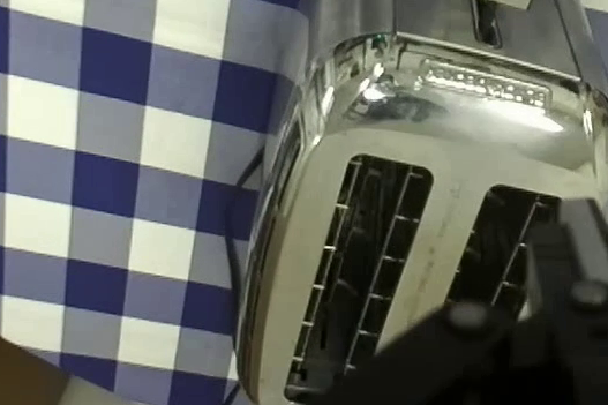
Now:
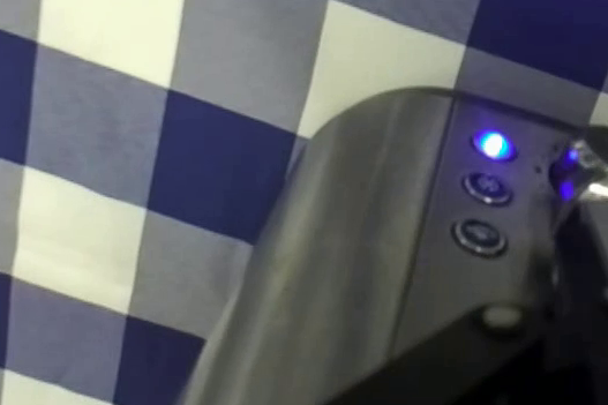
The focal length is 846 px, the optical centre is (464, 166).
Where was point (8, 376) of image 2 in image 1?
[148, 110]
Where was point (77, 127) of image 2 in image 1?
out of view
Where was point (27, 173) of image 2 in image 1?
out of view
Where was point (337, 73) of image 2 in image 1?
out of view
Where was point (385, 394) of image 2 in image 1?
on the gripper
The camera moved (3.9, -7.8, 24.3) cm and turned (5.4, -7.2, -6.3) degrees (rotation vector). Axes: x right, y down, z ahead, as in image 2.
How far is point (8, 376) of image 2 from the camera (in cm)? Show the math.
Same point in image 1: (148, 110)
Lens distortion: small
Corrected for the turn = (148, 110) rotated by (-5.4, 7.2, 6.3) degrees = (268, 163)
Shift in x = 268 - 8 = 260 px
Pixels from centre = 268 - 464 = -196 px
Depth = (focal length * move right - pixels from centre * move ahead) / shift = (846 * 3.9 - (-196) * 24.3) / 260 = (3299.4 - (-4762.8)) / 260 = 8062.2 / 260 = 31.0 cm
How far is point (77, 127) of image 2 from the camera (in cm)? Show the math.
Same point in image 1: out of view, so can't triangulate
Estimated depth ≈ 26.2 cm
